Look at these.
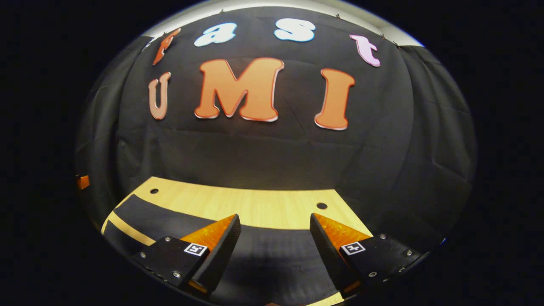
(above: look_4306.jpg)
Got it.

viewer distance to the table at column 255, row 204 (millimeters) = 572
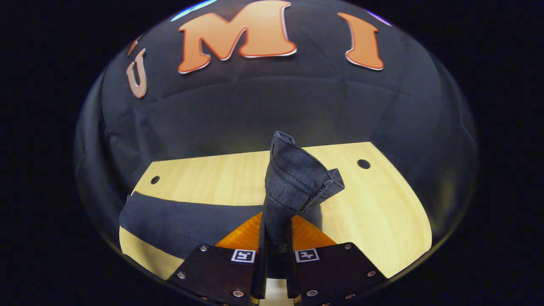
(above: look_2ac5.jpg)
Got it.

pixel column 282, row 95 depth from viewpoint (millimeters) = 271
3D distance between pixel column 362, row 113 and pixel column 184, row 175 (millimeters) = 517
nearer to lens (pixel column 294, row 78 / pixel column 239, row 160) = pixel column 294, row 78
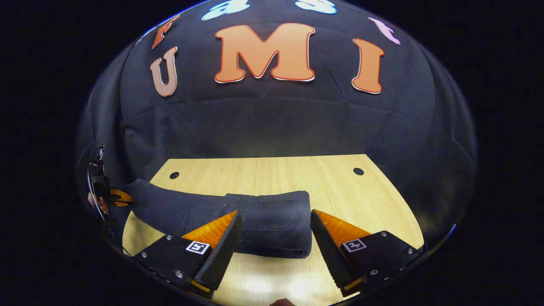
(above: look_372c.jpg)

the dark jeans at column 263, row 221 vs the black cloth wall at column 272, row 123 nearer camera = dark jeans
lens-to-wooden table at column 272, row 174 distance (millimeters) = 562
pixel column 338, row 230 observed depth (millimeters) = 93
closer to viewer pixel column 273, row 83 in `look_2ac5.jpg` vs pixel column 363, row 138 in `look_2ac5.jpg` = pixel column 273, row 83 in `look_2ac5.jpg`
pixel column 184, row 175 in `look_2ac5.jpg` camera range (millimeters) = 299
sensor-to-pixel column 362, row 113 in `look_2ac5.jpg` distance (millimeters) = 304
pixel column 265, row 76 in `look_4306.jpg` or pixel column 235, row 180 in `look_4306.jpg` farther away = pixel column 235, row 180 in `look_4306.jpg`
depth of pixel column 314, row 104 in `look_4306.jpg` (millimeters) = 502
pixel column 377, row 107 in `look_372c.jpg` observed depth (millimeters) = 447
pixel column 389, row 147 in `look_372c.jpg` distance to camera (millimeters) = 591
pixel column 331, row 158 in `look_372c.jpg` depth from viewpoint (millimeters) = 645
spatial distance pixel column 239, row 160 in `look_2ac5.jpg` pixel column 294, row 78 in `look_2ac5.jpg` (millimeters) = 252
